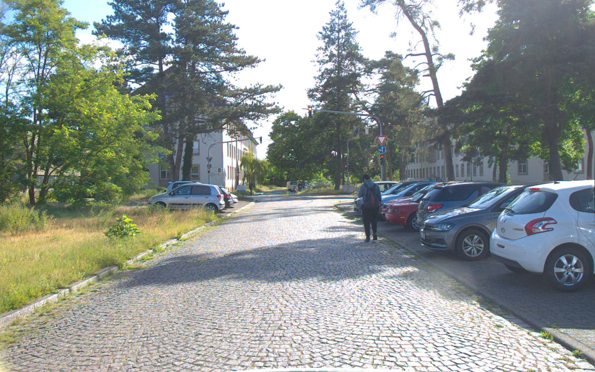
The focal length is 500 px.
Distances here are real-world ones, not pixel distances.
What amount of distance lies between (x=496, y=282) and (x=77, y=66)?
2119cm

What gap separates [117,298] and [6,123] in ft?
55.7

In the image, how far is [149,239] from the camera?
1220 centimetres

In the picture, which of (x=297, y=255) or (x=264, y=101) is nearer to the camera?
(x=297, y=255)

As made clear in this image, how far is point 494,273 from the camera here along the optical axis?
8.52 metres

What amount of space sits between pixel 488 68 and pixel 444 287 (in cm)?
2267

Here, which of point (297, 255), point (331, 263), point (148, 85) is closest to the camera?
point (331, 263)

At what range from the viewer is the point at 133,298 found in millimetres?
6876

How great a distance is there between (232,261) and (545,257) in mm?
5582

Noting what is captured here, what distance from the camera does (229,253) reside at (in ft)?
36.7

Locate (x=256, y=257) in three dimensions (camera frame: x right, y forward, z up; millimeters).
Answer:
(-939, 10149, -1441)

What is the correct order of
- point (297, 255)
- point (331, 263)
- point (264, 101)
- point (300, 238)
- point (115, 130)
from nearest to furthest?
point (331, 263) < point (297, 255) < point (300, 238) < point (115, 130) < point (264, 101)

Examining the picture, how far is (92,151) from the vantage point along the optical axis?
2203 cm

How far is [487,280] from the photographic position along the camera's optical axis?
26.1 ft

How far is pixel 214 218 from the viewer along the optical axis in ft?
69.6

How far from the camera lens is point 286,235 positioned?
14.3 meters

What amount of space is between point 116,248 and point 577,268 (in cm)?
875

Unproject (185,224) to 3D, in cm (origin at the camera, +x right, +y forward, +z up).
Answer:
(-384, 1645, -130)

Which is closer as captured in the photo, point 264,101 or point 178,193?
point 178,193

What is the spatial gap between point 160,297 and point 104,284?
176 cm

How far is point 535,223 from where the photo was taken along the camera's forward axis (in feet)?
23.7

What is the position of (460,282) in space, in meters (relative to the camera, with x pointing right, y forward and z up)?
(2.54, 8.04, -1.52)

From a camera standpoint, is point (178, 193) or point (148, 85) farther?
point (148, 85)
